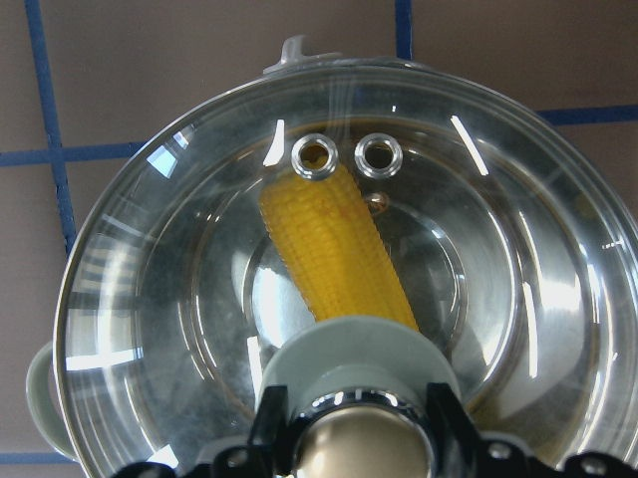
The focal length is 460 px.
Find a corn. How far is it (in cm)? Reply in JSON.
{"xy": [324, 234], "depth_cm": 21.7}
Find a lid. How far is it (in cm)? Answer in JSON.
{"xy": [508, 241], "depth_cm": 24.4}
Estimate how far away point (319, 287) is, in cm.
22.5
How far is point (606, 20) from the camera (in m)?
0.276
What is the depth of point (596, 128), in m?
0.289
